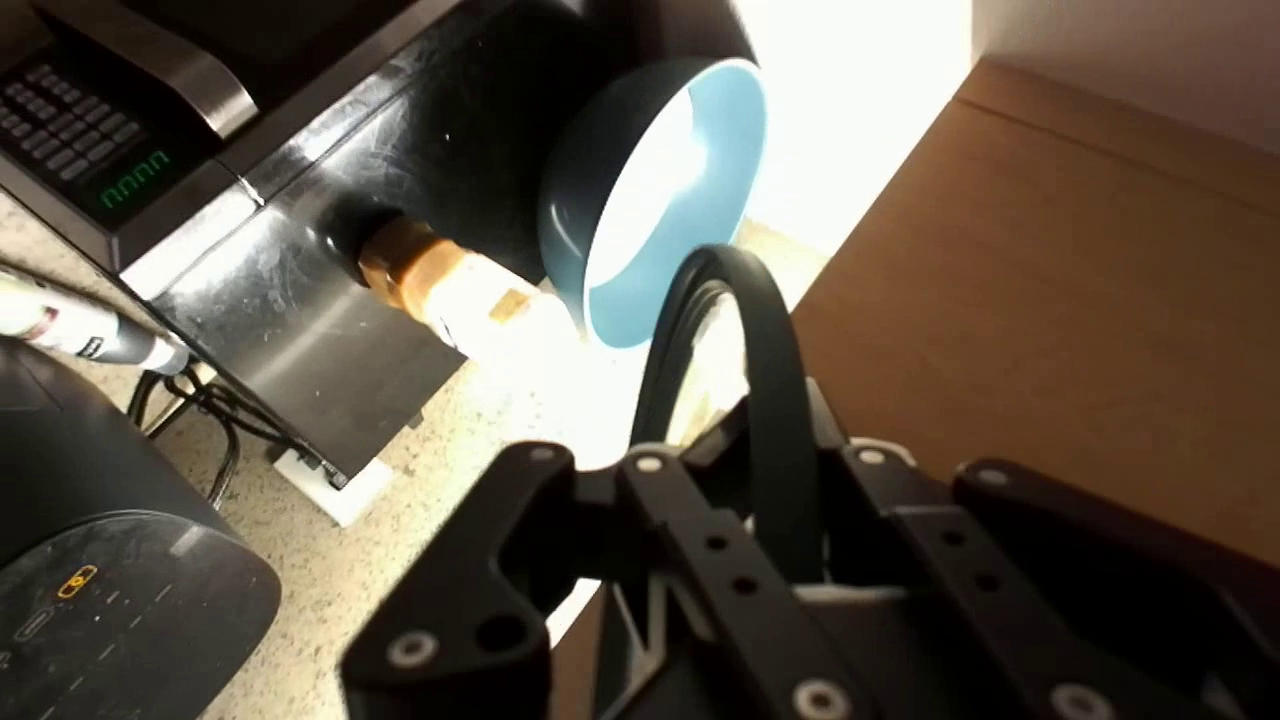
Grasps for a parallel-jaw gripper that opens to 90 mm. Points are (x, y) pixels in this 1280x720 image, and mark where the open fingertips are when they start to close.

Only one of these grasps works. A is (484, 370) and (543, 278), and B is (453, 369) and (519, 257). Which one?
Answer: A

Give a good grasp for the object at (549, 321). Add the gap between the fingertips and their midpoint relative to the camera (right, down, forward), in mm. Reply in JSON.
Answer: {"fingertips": [[475, 368], [546, 269]], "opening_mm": 89, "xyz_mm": [-96, -32, 532]}

